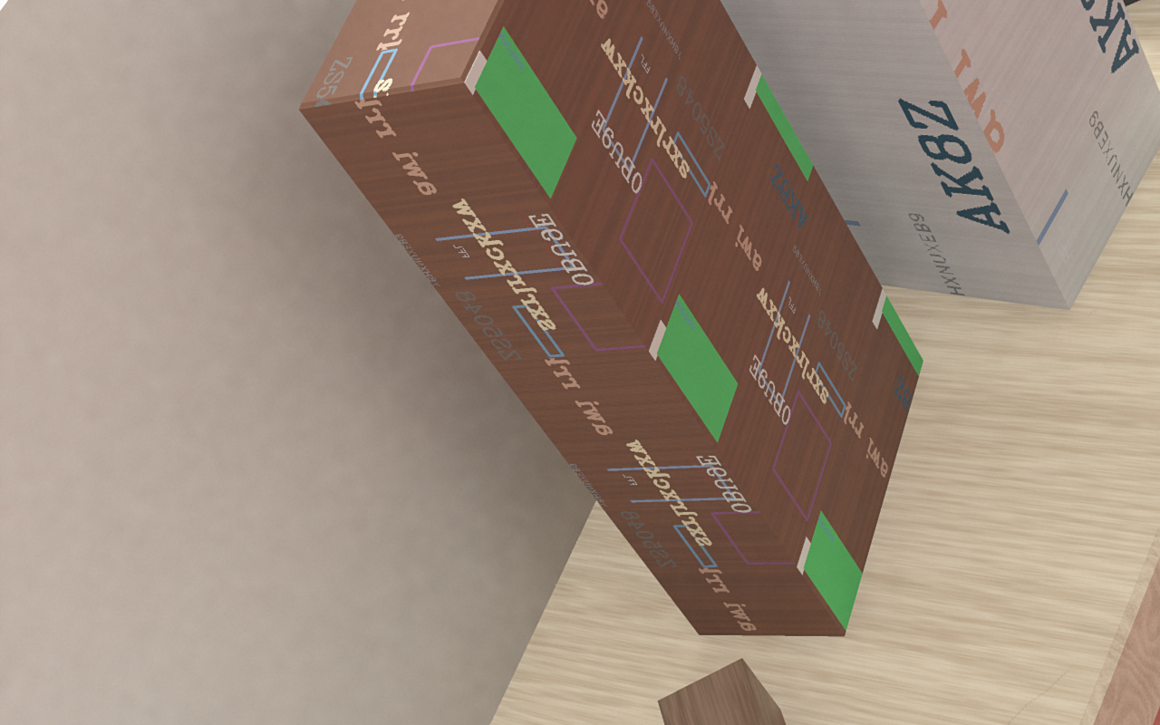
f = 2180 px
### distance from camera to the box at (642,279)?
445 mm

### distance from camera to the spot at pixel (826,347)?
513 mm

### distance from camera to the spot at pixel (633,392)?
459 mm

